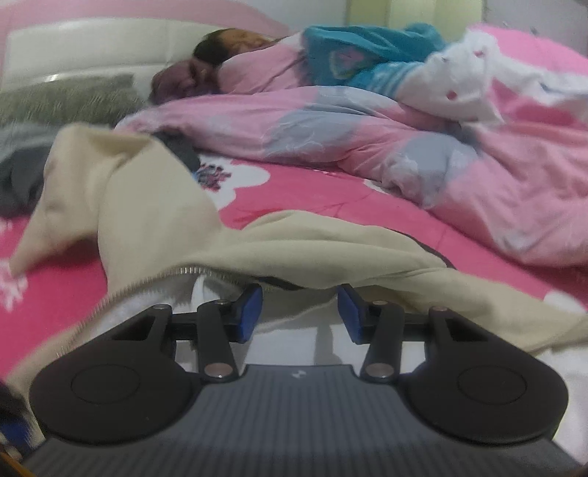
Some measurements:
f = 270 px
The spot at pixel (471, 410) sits 40 millimetres from the camera.
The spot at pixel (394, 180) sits 440 millimetres from the camera.
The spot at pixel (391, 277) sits 149 millimetres from the camera.
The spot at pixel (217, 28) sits 918 millimetres from the camera.
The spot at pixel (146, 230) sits 196 millimetres from the camera.
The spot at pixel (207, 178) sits 408 millimetres from the camera.
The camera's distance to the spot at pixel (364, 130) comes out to 482 millimetres.
